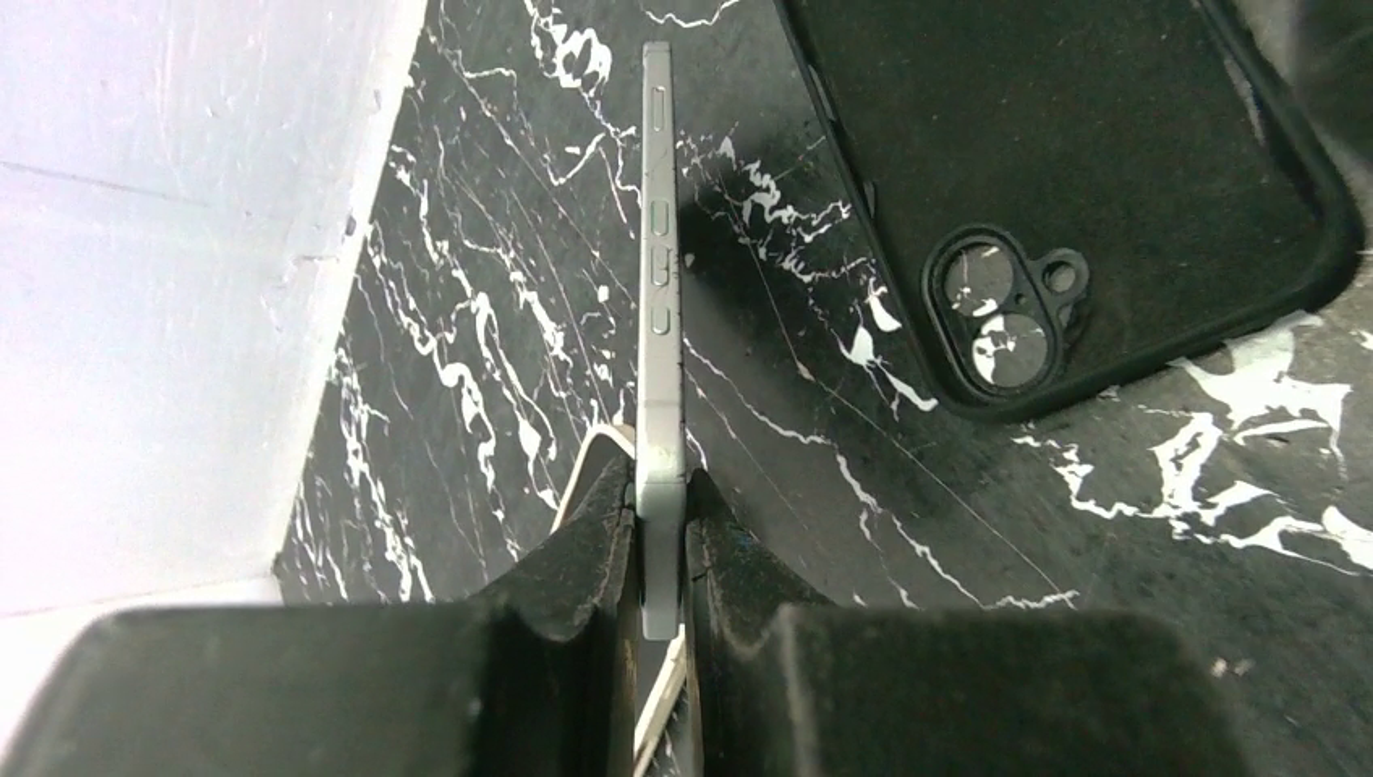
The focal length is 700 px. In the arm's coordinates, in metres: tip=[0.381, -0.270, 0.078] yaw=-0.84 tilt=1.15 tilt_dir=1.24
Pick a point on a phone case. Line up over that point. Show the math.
Phone case: pixel (1054, 146)
Spot straight below the gripper: (829, 467)
Error right in the picture ≈ 0.061 m
Error up in the picture ≈ 0.069 m
Picture right, in the arm's axes = (cos(yaw), sin(yaw)) = (cos(-0.84), sin(-0.84)) = (0.667, -0.745)
Picture up, in the arm's axes = (-sin(yaw), cos(yaw)) = (0.745, 0.667)
Move = error right * picture right + error up * picture up = 0.061 * (0.667, -0.745) + 0.069 * (0.745, 0.667) = (0.092, 0.001) m
Goal = tip + move = (0.381, -0.270) + (0.092, 0.001) = (0.473, -0.269) m
Distance to move = sqrt(0.092^2 + 0.001^2) = 0.092 m
Lined up already (within 0.02 m)? 0.092 >= 0.02, so no
